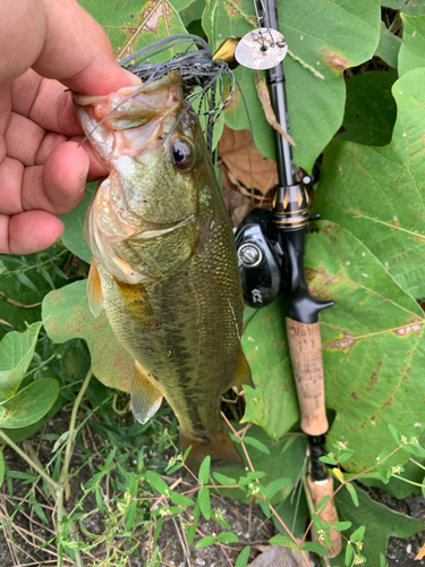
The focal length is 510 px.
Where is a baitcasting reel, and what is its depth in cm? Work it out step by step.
Location: (260, 259)
Edges: (256, 209), (263, 306)
Apparent size = √((263 − 256)² + (306 − 209)²) = 97 px
Real size ≈ 6.6 cm
Distance from the camera = focal length × real size / apparent size = 510 × 6.6 / 97 = 34.7 cm
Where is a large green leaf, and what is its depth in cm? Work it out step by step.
Location: (90, 329)
Edges: (52, 292), (130, 388)
Apparent size = √((130 − 52)² + (388 − 292)²) = 124 px
Real size ≈ 8.6 cm
Distance from the camera = focal length × real size / apparent size = 510 × 8.6 / 124 = 35.4 cm
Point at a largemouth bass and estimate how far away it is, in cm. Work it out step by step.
Location: (167, 261)
Edges: (133, 87), (201, 462)
Apparent size = √((201 − 133)² + (462 − 87)²) = 381 px
Real size ≈ 19.5 cm
Distance from the camera = focal length × real size / apparent size = 510 × 19.5 / 381 = 26.1 cm
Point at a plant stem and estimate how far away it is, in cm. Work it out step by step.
Location: (71, 433)
Edges: (67, 499), (91, 366)
Apparent size = √((91 − 67)² + (499 − 366)²) = 135 px
Real size ≈ 10.0 cm
Distance from the camera = focal length × real size / apparent size = 510 × 10.0 / 135 = 37.8 cm
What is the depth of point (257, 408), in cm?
38.4
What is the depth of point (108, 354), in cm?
35.9
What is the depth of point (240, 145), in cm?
44.5
